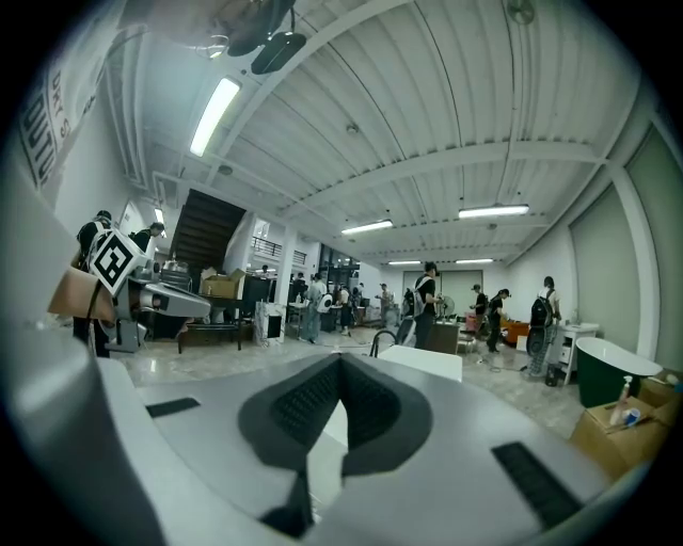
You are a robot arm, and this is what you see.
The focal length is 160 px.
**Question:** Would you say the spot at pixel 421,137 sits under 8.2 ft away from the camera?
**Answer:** yes

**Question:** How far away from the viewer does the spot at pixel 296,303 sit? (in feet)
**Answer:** 12.7 ft

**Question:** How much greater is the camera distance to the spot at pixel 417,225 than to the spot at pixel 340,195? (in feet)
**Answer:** 3.5 ft

